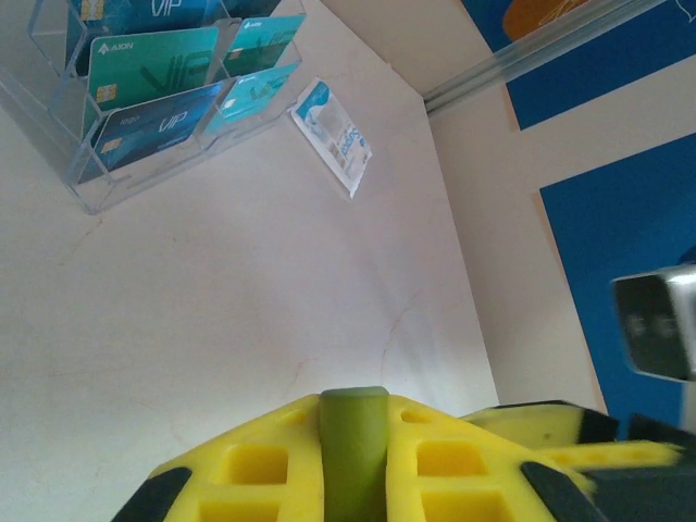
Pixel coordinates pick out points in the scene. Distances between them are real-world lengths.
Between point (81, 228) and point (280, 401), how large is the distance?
160mm

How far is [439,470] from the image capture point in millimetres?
71

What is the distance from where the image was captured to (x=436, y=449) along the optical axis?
70mm

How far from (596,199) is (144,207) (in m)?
0.659

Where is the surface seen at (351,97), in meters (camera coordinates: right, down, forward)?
(0.004, -0.200, 0.523)

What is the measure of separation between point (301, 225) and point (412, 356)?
0.191 meters

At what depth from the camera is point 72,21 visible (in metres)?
0.168

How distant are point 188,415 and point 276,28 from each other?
0.848 feet

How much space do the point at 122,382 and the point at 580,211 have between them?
2.238 ft

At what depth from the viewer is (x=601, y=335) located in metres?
0.636

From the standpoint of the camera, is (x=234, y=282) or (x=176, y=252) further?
(x=234, y=282)

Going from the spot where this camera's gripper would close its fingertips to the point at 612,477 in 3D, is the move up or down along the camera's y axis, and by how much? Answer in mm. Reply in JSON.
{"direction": "down", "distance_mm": 23}

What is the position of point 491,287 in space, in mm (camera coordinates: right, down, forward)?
(245, 47, 736)

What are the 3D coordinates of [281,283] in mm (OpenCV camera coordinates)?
(-51, 17, 322)

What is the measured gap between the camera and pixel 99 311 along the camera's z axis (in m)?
0.210

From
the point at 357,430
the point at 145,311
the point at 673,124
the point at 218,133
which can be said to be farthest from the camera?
the point at 673,124

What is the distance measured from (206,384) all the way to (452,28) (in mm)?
659

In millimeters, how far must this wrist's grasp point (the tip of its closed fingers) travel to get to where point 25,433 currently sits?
159

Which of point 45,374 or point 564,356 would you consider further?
point 564,356

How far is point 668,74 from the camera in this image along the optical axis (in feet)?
2.067

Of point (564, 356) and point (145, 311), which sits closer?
point (145, 311)

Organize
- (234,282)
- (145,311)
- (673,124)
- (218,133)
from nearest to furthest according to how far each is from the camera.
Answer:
1. (145,311)
2. (234,282)
3. (218,133)
4. (673,124)

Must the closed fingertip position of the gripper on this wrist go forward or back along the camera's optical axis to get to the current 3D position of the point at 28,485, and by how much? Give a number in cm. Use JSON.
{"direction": "forward", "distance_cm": 7.5}

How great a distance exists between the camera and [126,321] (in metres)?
0.219

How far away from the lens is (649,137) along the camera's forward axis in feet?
2.078

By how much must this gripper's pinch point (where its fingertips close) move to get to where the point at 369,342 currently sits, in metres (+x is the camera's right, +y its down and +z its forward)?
(0.017, 0.040, 0.301)

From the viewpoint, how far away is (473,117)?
79.4cm
